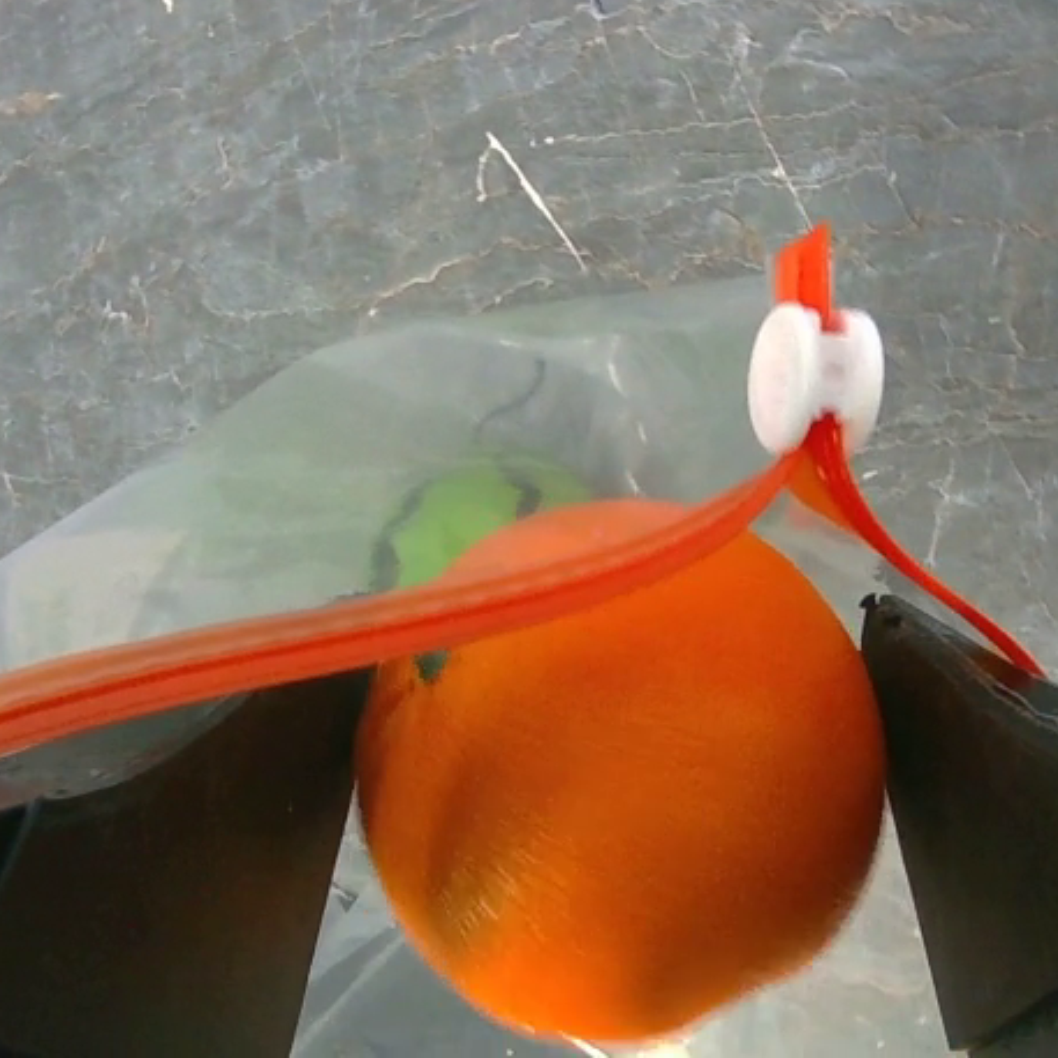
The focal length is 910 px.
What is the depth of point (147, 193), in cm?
43.2
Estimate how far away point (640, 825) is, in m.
0.107
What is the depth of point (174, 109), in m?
0.418
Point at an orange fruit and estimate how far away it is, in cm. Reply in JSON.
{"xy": [623, 797], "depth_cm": 10.8}
